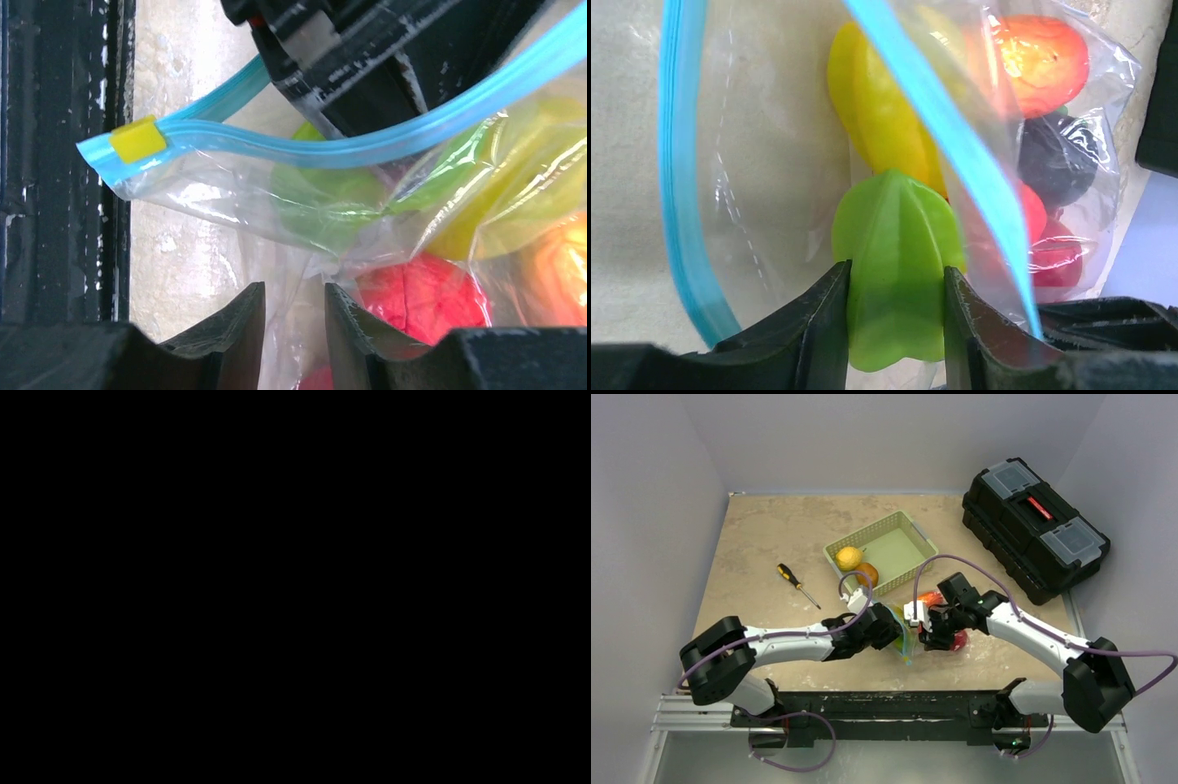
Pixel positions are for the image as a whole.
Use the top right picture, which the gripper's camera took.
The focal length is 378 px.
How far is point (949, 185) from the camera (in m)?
0.16
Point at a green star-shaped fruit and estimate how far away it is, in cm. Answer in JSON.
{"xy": [897, 261], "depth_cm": 13.1}
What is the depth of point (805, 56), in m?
0.15
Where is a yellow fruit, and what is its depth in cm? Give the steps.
Pixel: (880, 113)
Endpoints: (850, 139), (908, 102)
Size in the image = sqrt((908 - 850)^2 + (139 - 102)^2) = 69 px
Physical size ≈ 2.9 cm
Distance from the camera = focal length * physical size / size in the image = 378 * 2.9 / 69 = 15.9 cm
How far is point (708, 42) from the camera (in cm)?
12.8
